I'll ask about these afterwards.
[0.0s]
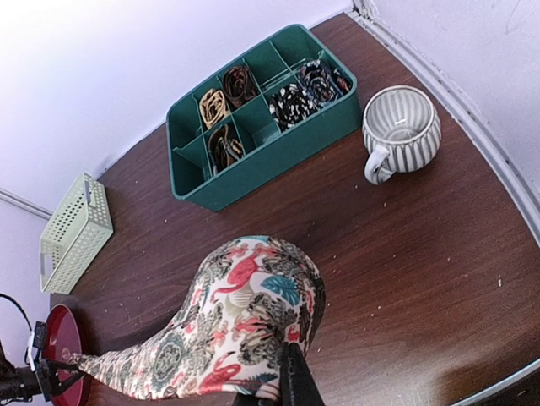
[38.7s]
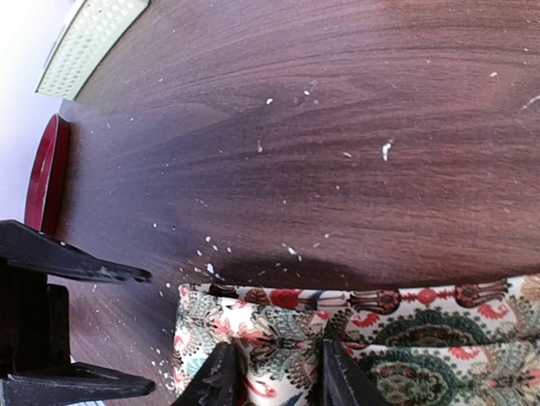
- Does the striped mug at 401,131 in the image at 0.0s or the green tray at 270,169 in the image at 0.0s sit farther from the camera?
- The green tray.
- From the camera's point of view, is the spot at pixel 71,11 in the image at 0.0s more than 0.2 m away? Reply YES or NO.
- YES.
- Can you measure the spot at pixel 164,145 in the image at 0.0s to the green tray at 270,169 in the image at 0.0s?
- 0.334 m.
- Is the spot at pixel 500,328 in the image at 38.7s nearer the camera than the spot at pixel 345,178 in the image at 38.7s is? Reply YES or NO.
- YES.
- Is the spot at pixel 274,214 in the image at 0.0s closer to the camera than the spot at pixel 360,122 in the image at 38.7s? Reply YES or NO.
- NO.
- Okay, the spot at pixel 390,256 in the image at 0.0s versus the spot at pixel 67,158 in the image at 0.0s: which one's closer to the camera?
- The spot at pixel 390,256 in the image at 0.0s.
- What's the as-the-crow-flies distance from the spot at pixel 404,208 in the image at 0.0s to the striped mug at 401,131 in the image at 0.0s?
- 0.096 m.
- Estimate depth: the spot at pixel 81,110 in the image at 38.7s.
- 0.371 m.
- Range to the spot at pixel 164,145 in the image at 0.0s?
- 0.621 m.
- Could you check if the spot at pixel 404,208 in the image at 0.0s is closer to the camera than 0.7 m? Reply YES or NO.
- YES.
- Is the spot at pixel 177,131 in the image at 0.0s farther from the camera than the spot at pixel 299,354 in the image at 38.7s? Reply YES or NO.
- YES.
